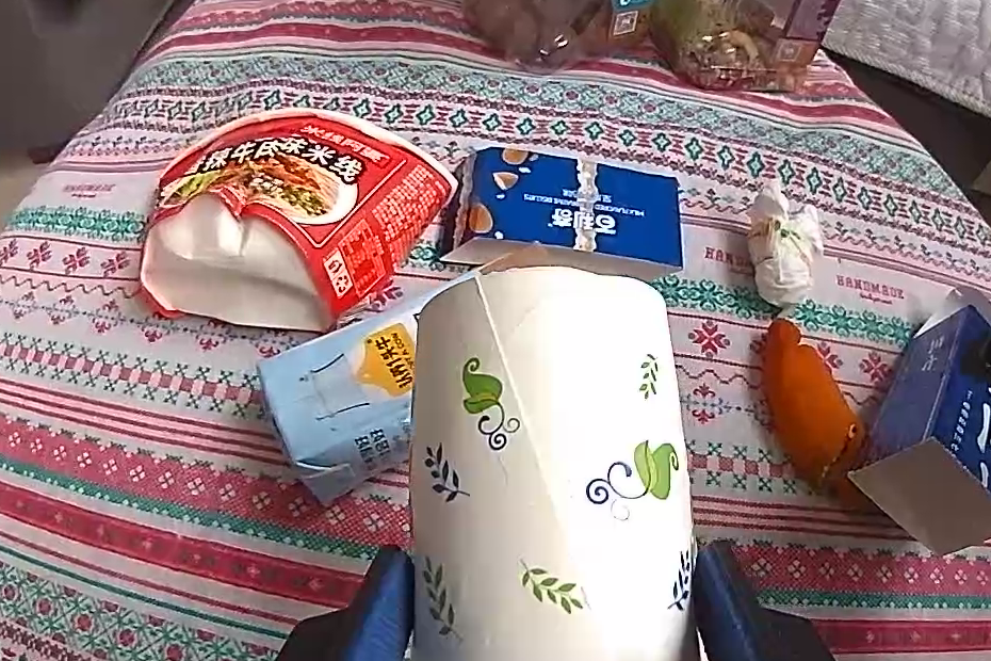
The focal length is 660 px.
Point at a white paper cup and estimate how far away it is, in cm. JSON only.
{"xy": [550, 515], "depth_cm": 10.0}
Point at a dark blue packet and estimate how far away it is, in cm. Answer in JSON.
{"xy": [570, 209], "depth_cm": 28.1}
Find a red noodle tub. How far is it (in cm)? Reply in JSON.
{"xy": [290, 214], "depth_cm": 21.7}
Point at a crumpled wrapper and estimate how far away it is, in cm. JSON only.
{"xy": [789, 240], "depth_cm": 28.2}
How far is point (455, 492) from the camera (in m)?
0.105
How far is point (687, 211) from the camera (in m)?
0.315
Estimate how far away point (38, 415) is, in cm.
22.6
